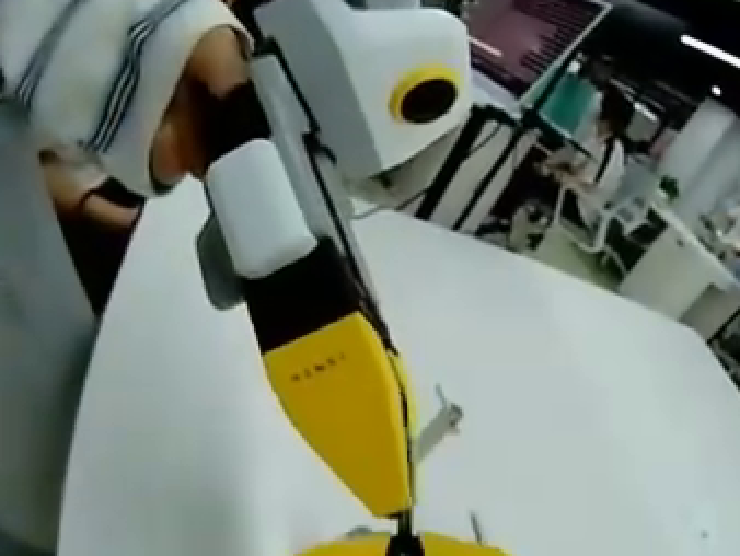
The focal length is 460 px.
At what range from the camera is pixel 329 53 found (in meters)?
0.132

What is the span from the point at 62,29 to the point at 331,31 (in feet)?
0.405

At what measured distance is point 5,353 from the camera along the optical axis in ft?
0.624

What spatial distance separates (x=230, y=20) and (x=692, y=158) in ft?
20.233

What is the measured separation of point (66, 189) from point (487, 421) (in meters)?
0.556

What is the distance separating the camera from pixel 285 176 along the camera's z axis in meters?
0.113

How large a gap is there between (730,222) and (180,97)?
16.220 ft

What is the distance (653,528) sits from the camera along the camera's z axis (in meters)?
0.340

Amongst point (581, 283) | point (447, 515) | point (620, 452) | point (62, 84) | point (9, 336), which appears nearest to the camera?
point (62, 84)

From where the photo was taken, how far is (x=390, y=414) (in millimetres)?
104

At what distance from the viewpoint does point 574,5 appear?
59.8cm

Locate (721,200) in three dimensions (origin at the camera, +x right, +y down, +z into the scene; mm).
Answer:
(4091, -1055, 4268)

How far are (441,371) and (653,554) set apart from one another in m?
0.276

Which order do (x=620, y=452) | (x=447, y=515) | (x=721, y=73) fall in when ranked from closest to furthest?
(x=447, y=515)
(x=620, y=452)
(x=721, y=73)

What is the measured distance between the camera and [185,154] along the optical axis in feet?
0.553

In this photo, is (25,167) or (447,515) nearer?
(25,167)

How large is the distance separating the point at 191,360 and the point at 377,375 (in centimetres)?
22.3

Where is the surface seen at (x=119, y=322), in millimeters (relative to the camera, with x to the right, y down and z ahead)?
(-173, 27, 285)

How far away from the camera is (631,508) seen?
351 millimetres

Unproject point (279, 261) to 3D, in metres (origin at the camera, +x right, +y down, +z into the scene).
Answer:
(-0.021, -0.004, 0.108)

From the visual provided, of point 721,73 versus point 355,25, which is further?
point 721,73

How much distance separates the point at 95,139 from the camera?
0.165 metres

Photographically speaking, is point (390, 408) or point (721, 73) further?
point (721, 73)
